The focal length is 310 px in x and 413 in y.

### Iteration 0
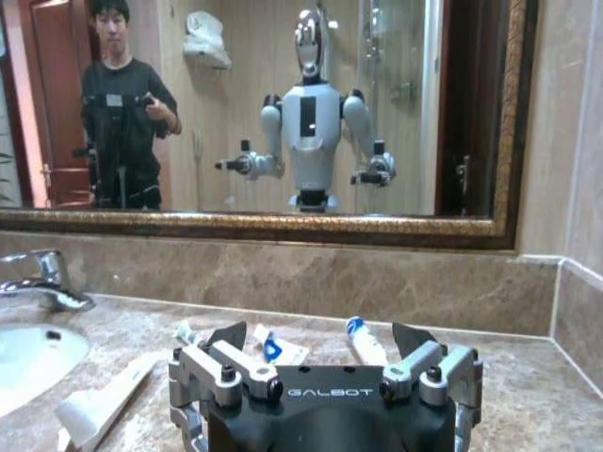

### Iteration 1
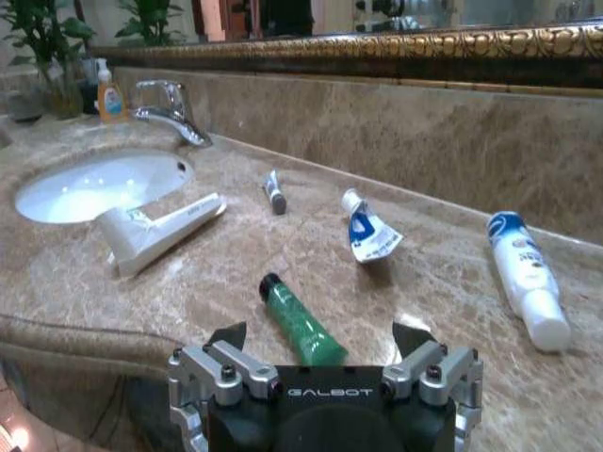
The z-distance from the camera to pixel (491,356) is 9.9 inches.
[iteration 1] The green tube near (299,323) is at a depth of 10.5 inches.
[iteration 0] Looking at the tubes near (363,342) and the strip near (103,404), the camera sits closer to the strip.
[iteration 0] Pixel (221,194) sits 113.9 inches from the camera.
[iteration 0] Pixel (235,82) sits 114.2 inches from the camera.
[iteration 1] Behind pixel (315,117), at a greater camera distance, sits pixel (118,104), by 21.2 inches.
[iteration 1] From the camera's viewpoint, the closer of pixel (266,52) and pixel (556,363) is pixel (556,363).
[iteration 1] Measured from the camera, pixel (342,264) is 14.4 inches away.
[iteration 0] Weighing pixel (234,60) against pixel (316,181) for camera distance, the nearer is pixel (316,181).
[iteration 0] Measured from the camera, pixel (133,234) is 31.5 inches away.
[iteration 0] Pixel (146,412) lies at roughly 18.4 inches from the camera.
